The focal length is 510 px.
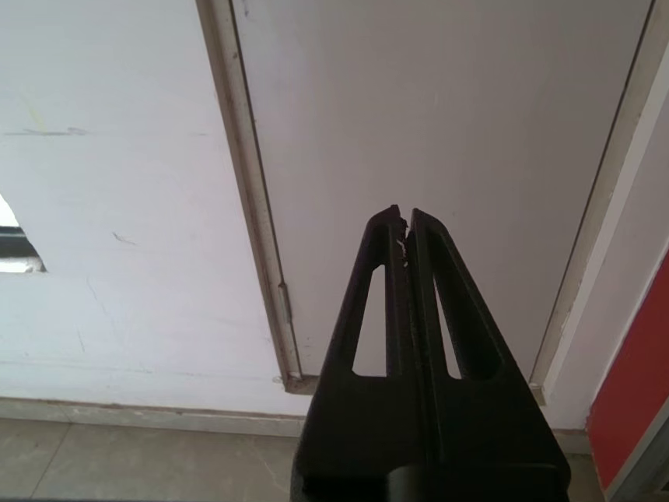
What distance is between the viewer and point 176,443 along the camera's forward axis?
4.143 ft

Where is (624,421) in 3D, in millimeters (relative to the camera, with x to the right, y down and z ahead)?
(519, 305, 876)

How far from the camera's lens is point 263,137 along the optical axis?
2.462ft

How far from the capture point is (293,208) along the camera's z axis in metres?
0.832

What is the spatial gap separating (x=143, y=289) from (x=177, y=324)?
0.106 meters

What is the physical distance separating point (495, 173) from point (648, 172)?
0.205 meters

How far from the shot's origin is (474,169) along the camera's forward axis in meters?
0.740

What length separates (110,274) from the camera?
3.102ft

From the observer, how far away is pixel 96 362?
1155 millimetres

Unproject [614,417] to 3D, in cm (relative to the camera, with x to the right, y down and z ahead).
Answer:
(52.5, 31.3, 92.0)

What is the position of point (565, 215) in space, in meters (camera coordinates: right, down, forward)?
(0.364, -0.057, 0.775)

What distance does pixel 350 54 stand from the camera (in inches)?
25.64

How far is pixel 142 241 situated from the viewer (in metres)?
0.880

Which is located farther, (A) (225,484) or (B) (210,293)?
(A) (225,484)

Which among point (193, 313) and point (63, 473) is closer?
point (193, 313)

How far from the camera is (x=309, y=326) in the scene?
1033mm

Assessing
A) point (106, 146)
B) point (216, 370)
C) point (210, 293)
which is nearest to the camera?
point (106, 146)

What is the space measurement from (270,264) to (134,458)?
0.685 m

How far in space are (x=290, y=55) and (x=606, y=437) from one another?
2.954 ft

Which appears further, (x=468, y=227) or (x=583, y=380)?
(x=583, y=380)

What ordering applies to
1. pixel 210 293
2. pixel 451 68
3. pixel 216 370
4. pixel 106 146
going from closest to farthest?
1. pixel 451 68
2. pixel 106 146
3. pixel 210 293
4. pixel 216 370

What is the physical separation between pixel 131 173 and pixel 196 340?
0.406 metres

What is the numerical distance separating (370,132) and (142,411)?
3.086 feet
